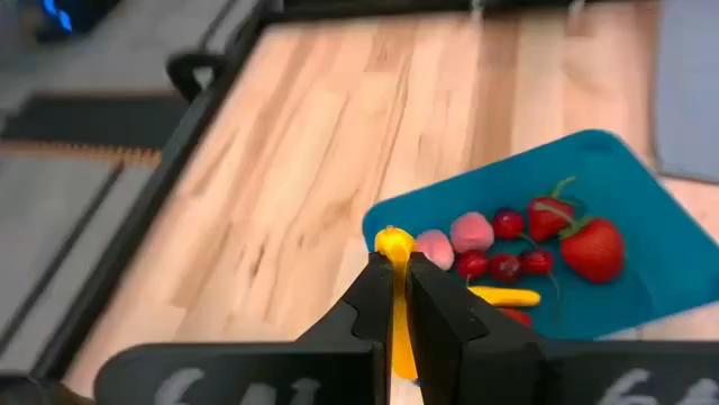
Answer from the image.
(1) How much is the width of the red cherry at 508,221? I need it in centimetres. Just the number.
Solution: 2.4
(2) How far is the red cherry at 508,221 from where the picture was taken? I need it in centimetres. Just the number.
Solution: 27.8
